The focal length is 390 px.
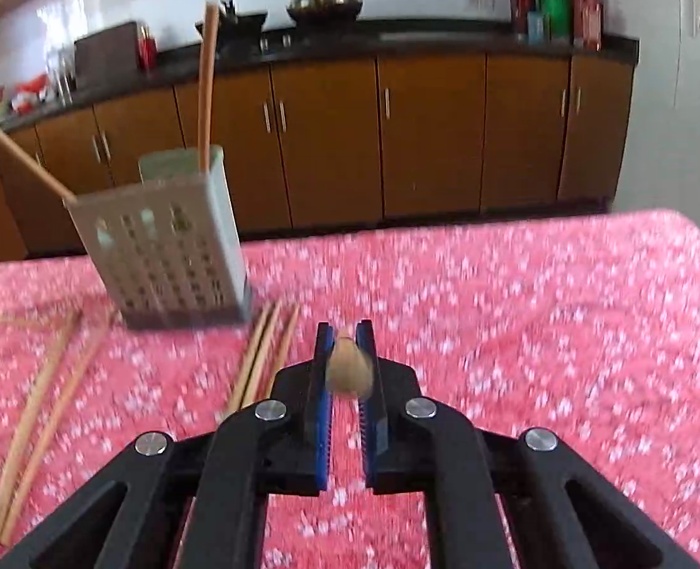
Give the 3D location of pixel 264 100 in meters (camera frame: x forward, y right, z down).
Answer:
(1.263, -0.311, -0.658)

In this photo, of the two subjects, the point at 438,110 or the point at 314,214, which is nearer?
the point at 438,110

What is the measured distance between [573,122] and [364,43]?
93.1cm

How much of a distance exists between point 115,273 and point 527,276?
1.269ft

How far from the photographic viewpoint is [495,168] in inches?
58.11

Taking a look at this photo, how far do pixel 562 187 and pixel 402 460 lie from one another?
1801 millimetres

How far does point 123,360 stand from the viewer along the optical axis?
0.984ft

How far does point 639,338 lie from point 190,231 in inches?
15.38

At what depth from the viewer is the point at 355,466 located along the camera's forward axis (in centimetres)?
22.6

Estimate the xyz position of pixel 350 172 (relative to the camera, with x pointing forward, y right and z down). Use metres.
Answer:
(1.468, 0.003, -0.434)

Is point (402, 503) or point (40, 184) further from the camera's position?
point (40, 184)

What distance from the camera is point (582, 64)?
1176 mm

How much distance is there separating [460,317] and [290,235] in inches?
54.45

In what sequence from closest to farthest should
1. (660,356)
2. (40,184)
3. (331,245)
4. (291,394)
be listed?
(291,394) → (660,356) → (331,245) → (40,184)

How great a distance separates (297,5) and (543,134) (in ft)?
3.726

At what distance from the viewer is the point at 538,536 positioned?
0.169 ft

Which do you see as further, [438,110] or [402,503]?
[438,110]

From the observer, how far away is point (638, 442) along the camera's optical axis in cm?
20.1

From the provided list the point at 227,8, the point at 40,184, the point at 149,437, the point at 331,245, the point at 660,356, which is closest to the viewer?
the point at 149,437

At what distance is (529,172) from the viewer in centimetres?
148.7

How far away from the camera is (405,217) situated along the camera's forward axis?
63.95 inches

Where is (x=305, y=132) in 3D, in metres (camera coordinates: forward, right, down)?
(1.352, -0.164, -0.560)

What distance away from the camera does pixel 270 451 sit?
0.075 m
